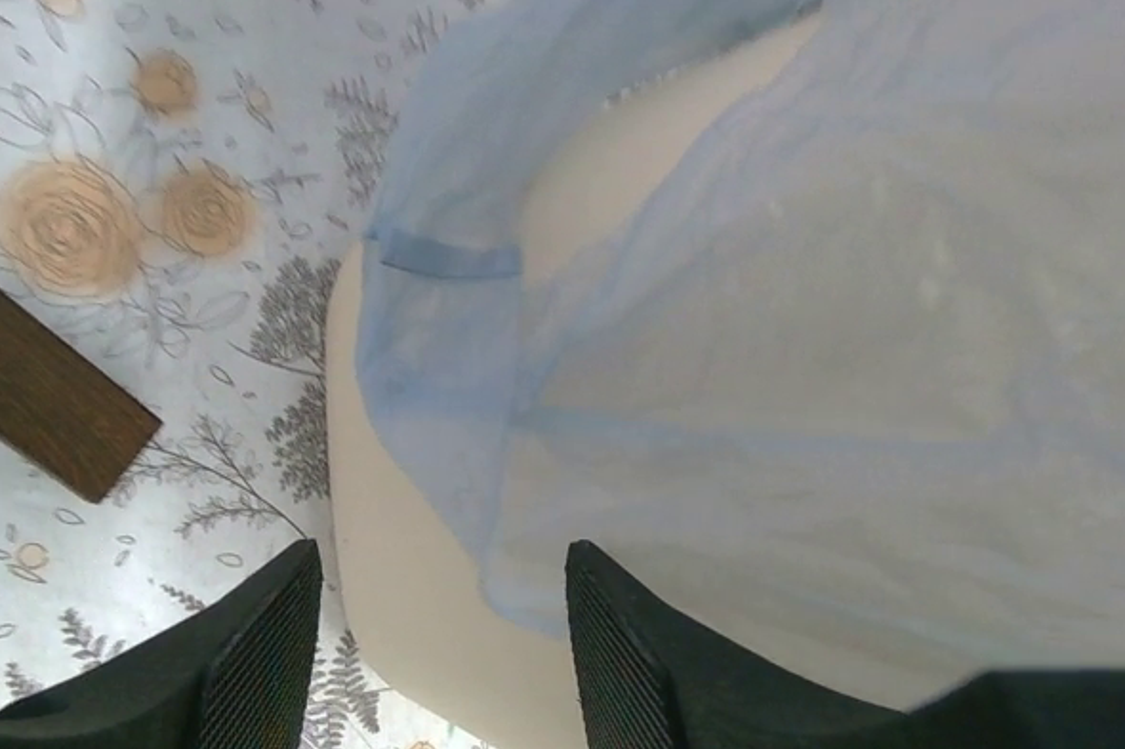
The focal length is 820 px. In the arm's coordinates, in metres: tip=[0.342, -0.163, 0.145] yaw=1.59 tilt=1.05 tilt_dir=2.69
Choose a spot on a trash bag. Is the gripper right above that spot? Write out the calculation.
Trash bag: at (878, 389)
Spot straight below the gripper: (179, 508)
Offset right in the picture: about 0.035 m
Offset up in the picture: about 0.027 m
Picture right, in the arm's axes = (cos(yaw), sin(yaw)) = (cos(1.59), sin(1.59)) = (-0.019, 1.000)
Picture up, in the arm's axes = (-sin(yaw), cos(yaw)) = (-1.000, -0.019)
Move = offset right * picture right + offset up * picture up = 0.035 * (-0.019, 1.000) + 0.027 * (-1.000, -0.019) = (-0.028, 0.034) m
Target = tip + move = (0.342, -0.163) + (-0.028, 0.034) = (0.314, -0.129) m
Distance to move = sqrt((-0.028)^2 + 0.034^2) = 0.044 m
Lined up (within 0.02 m)? 0.044 >= 0.02, so no
